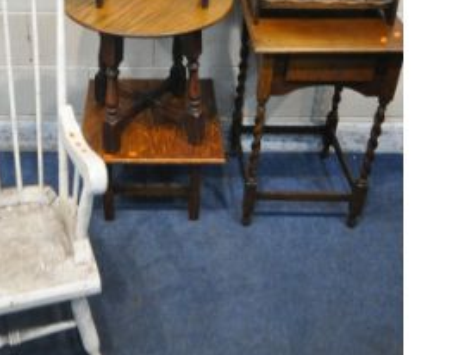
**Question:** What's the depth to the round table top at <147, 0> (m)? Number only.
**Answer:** 2.22

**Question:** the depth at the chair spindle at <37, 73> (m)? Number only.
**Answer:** 2.03

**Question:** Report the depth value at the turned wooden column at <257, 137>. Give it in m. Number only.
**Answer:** 2.41

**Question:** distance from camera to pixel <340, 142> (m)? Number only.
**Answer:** 2.99

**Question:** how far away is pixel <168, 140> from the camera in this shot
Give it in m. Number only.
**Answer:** 2.49

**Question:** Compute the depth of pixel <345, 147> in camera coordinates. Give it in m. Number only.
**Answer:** 3.00

